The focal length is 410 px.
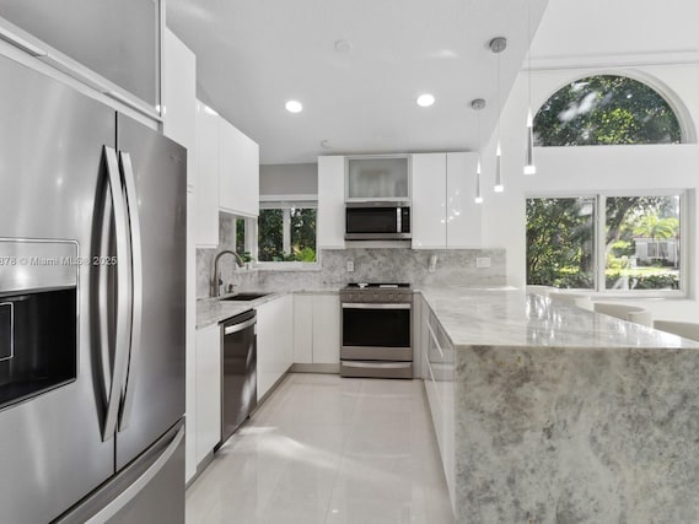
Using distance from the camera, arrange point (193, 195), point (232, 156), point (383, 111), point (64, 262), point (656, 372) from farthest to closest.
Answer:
1. point (383, 111)
2. point (232, 156)
3. point (193, 195)
4. point (656, 372)
5. point (64, 262)

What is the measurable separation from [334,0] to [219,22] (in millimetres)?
838

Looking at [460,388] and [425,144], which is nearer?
[460,388]

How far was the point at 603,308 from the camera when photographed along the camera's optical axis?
10.4 ft

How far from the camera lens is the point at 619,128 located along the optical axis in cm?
463

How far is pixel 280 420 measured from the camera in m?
3.08

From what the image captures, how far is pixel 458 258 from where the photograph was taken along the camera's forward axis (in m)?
4.67

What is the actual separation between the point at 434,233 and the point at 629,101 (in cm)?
279

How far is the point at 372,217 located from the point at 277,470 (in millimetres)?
2677

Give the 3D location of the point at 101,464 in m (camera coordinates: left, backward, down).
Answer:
(0.66, -1.08, 0.54)

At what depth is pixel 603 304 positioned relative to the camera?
3.21m

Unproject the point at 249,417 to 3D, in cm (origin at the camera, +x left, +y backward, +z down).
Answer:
(76, -311, 119)

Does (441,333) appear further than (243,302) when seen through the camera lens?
No

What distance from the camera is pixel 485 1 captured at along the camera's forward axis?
2671mm

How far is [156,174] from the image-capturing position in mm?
1355

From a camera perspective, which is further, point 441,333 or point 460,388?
point 441,333

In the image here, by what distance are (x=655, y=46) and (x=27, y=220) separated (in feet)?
18.9

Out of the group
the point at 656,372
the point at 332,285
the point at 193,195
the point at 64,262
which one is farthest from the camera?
the point at 332,285

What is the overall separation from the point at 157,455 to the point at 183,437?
0.22 metres

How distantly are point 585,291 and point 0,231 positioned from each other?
5.18m

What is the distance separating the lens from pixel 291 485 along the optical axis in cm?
221

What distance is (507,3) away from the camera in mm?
2691

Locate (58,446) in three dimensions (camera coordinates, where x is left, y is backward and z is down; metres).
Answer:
(0.68, -0.95, 0.43)
